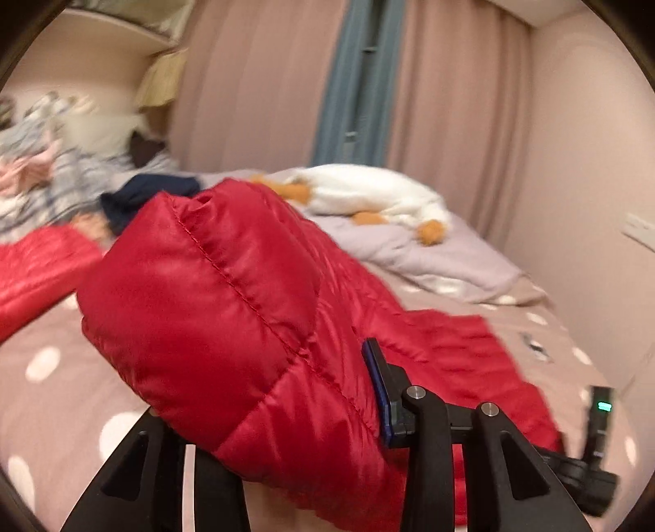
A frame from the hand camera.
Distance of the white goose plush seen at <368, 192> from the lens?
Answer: The distance between the lens and the white goose plush seen at <368, 192> is 722 mm.
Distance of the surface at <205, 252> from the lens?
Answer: The distance between the lens and the surface at <205, 252> is 66 mm.
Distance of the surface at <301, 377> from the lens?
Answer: The distance between the lens and the surface at <301, 377> is 68 mm.
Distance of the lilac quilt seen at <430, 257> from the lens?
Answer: The distance between the lens and the lilac quilt seen at <430, 257> is 597 mm.
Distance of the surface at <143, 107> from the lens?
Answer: The distance between the lens and the surface at <143, 107> is 1075 mm.
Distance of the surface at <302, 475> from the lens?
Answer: The distance between the lens and the surface at <302, 475> is 56 mm.
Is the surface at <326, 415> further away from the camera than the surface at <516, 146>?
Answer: No
